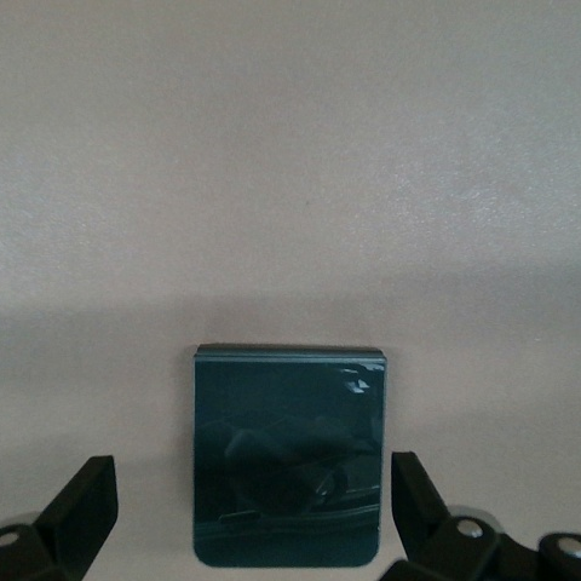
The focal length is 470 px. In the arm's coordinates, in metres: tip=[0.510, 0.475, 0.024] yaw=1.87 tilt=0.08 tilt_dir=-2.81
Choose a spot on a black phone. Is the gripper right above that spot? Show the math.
Black phone: at (288, 453)
Going straight down, the gripper lands at: (254, 457)
Gap right in the image: about 0.012 m
Gap up in the image: about 0.002 m
Image right, in the arm's axes = (cos(yaw), sin(yaw)) = (cos(1.87), sin(1.87)) = (-0.295, 0.956)
Image up, in the arm's axes = (-sin(yaw), cos(yaw)) = (-0.956, -0.295)
Move = gap right * image right + gap up * image up = 0.012 * (-0.295, 0.956) + 0.002 * (-0.956, -0.295) = (-0.005, 0.011) m
Target = tip + move = (0.510, 0.475) + (-0.005, 0.011) = (0.505, 0.486) m
Distance to move = sqrt((-0.005)^2 + 0.011^2) = 0.012 m
Lined up (within 0.02 m)? 0.012 < 0.02, so yes
